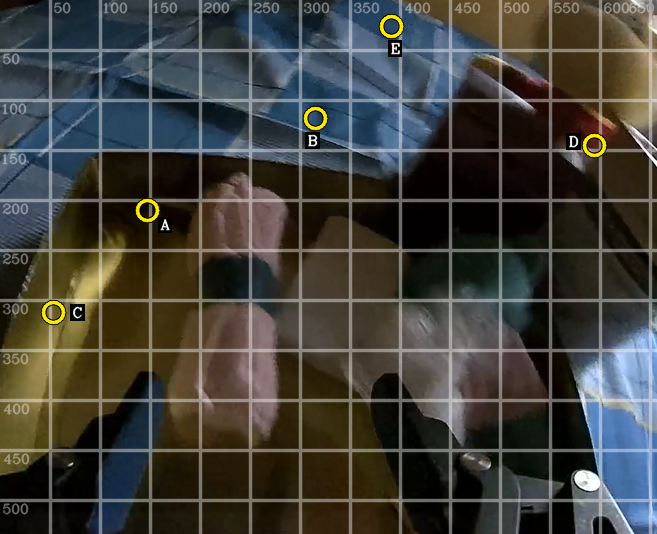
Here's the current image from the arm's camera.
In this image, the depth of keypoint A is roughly 9 inches.
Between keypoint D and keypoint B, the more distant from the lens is keypoint B.
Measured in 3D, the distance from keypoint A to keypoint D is 13 inches.
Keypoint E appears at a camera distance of 22 inches.
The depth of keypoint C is 7 inches.
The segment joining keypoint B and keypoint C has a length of 12 inches.
